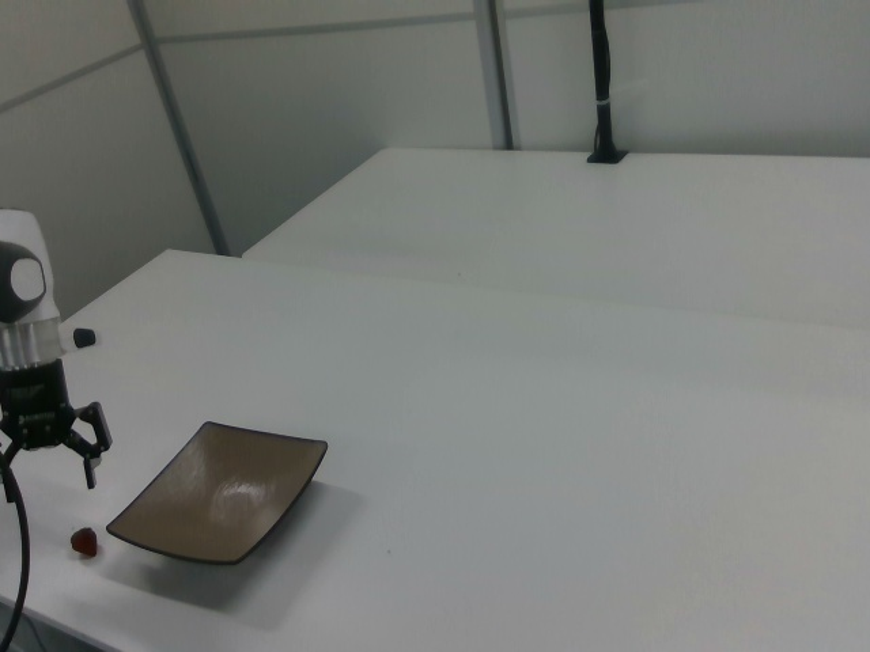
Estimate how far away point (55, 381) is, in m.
0.986
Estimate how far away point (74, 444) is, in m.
1.005
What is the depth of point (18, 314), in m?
0.898
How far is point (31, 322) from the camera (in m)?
0.956
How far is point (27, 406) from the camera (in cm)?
96.7
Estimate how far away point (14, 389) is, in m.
0.963
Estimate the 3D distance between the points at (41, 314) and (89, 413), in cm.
13.3
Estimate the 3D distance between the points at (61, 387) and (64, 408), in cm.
2.6
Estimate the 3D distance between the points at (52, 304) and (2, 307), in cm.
11.8
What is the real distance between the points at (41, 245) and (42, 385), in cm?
16.5
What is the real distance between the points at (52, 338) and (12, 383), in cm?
6.7
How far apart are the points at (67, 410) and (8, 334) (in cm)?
11.7
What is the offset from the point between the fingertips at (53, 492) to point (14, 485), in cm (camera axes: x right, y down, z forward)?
-4.5, -1.0, -0.8
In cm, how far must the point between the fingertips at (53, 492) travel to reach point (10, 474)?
5.4
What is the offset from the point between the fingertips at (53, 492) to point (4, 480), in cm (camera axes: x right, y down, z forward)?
-4.7, -2.0, -2.6
